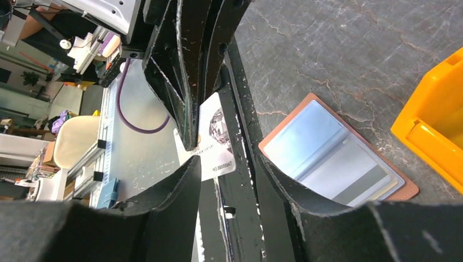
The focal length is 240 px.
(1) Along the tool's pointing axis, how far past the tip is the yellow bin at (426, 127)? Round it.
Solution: Around 4cm.
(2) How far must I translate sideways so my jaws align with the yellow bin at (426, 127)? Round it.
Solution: Right by 16cm.
